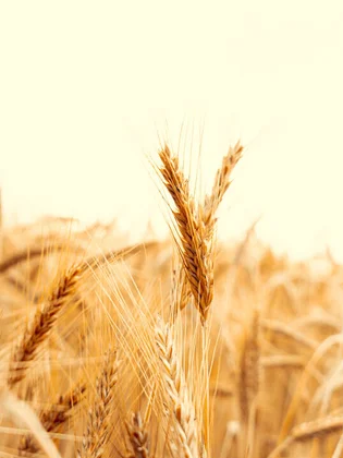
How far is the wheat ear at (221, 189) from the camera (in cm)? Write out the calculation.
Edge pixels: (240, 142), (206, 234)
Real span: about 5.1 cm
Span in the image = sqrt((240 - 206)^2 + (234 - 142)^2) = 98 px
Focal length: about 1160 px
Depth = focal length * real span / span in the image = 1160 * 5.1 / 98 = 60.4 cm
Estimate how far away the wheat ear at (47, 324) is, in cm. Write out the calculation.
Edge pixels: (82, 263), (8, 384)
Real span: about 7.3 cm
Span in the image = sqrt((82 - 8)^2 + (384 - 263)^2) = 142 px
Depth = focal length * real span / span in the image = 1160 * 7.3 / 142 = 59.6 cm
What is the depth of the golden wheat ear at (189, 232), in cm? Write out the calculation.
Edge pixels: (164, 145), (207, 316)
Real span: about 8.6 cm
Span in the image = sqrt((207 - 164)^2 + (316 - 145)^2) = 176 px
Depth = focal length * real span / span in the image = 1160 * 8.6 / 176 = 56.7 cm
